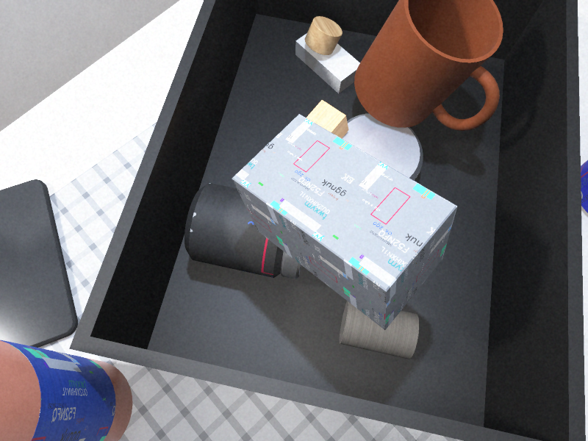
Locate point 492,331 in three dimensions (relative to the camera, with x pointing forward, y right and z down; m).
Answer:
(0.385, 0.168, 0.094)

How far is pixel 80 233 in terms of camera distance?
42.0 cm

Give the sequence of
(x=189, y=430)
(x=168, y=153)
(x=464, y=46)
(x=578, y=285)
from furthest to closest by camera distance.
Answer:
(x=464, y=46) > (x=189, y=430) > (x=168, y=153) > (x=578, y=285)

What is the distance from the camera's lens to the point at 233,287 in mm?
401

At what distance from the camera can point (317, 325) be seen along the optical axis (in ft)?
1.283

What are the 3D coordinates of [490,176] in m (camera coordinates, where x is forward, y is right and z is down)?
(0.448, 0.194, -0.044)

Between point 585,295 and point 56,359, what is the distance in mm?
427

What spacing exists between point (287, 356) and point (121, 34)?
627mm

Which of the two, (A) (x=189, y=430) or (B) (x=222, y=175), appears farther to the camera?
(B) (x=222, y=175)

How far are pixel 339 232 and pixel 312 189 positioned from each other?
0.112ft

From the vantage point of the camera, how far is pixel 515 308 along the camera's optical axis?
0.353m

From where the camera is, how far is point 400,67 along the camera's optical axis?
35.5 centimetres

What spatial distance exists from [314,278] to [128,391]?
7.02 inches

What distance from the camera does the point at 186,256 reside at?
41.1cm

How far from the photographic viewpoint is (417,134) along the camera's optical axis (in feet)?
1.520

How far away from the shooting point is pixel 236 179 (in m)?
0.286

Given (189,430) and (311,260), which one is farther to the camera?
(189,430)
